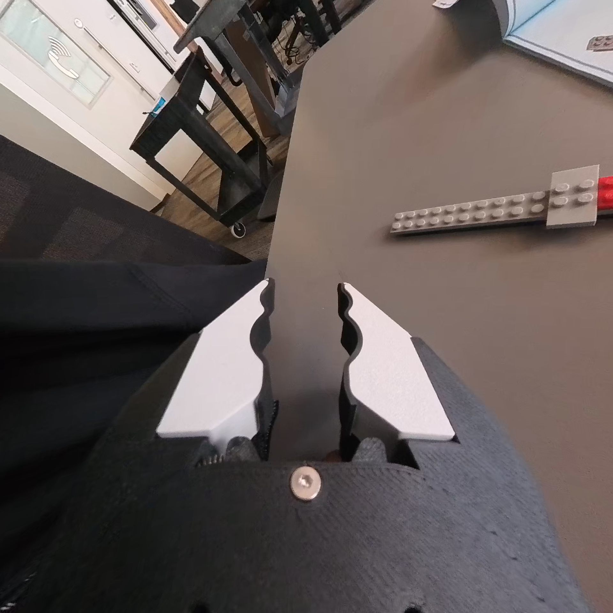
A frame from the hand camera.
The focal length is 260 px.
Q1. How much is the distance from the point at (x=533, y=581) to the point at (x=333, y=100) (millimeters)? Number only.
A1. 416

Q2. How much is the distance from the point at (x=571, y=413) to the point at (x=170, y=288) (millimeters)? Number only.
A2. 258

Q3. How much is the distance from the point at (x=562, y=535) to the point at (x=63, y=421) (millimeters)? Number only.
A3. 259

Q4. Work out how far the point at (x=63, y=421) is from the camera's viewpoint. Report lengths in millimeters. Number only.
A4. 166

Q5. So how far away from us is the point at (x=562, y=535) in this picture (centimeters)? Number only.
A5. 9.0

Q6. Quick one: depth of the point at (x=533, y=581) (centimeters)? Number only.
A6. 4.1

